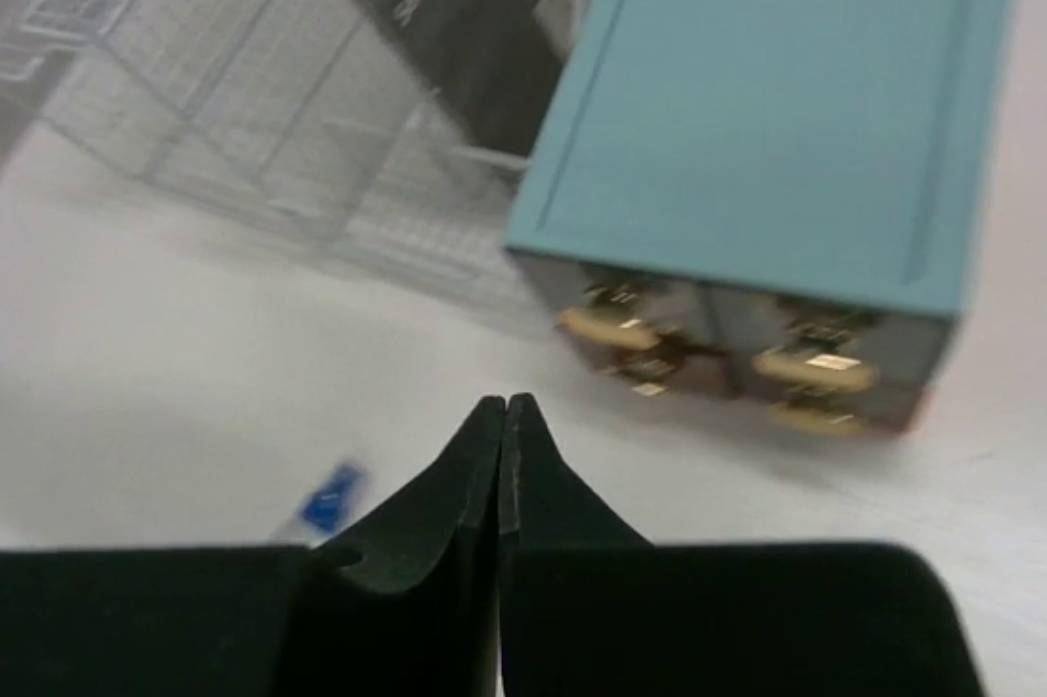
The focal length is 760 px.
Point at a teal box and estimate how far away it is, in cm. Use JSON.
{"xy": [768, 127], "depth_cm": 27.9}
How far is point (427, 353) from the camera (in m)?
0.46
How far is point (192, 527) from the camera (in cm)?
46.5
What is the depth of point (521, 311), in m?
0.45
